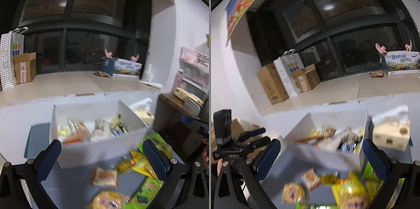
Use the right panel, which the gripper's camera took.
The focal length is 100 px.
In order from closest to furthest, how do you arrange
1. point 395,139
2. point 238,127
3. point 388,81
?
point 395,139 → point 388,81 → point 238,127

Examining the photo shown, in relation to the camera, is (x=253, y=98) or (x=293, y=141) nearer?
(x=293, y=141)

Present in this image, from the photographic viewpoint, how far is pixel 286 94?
3.036 ft

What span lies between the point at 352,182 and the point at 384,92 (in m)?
0.374

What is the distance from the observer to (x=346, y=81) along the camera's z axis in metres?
0.728

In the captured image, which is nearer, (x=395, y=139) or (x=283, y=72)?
(x=395, y=139)

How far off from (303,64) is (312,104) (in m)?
0.692

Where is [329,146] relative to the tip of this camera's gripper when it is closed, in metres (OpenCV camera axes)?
(0.038, 0.098, 0.188)

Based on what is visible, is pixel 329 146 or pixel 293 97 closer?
pixel 329 146

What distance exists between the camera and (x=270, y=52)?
1.047 metres

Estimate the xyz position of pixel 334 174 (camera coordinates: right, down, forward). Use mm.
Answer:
(56, 209, 241)

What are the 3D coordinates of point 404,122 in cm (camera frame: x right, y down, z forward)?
(27.0, 4.8, 20.9)

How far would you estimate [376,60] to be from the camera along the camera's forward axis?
2.275 ft

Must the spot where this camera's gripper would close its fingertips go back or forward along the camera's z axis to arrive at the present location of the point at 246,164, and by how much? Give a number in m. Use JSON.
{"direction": "back", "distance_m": 0.071}

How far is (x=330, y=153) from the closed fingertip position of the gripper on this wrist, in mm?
133

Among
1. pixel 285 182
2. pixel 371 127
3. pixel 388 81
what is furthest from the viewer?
pixel 388 81

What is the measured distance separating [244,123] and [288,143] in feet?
4.204

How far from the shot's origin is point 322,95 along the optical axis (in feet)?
2.024

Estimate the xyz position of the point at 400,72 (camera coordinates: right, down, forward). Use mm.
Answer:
(558, -227, 449)

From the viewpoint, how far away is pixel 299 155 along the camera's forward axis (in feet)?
1.130

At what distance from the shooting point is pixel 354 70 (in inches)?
33.25

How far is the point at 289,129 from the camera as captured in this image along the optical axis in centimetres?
75.3

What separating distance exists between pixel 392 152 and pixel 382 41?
0.852 metres

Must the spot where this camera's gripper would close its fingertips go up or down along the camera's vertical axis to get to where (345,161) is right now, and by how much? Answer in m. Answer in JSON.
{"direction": "down", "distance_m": 0.105}

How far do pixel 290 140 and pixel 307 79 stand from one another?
58.6 centimetres

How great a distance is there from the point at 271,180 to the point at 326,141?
11.87 inches

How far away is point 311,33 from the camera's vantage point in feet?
2.739
